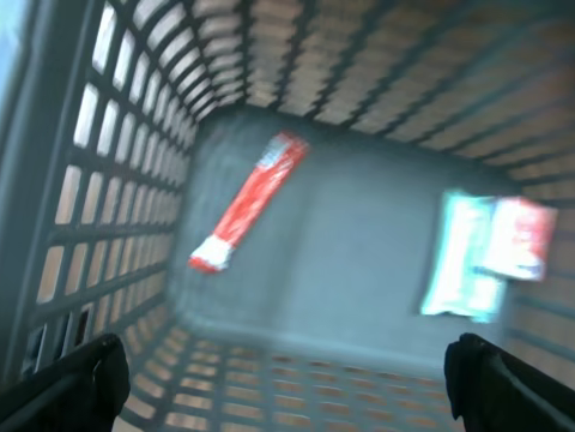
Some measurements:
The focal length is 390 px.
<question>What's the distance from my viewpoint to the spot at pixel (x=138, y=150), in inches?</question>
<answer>9.4 inches</answer>
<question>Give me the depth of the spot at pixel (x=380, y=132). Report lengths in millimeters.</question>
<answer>366 millimeters</answer>
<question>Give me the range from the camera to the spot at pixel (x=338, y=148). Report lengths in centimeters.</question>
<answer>38.9 centimeters</answer>
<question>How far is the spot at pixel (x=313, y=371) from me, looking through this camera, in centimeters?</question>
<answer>35.9 centimeters</answer>
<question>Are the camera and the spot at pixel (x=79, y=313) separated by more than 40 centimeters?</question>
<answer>no</answer>
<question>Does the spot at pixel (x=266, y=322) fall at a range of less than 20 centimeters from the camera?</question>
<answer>no</answer>
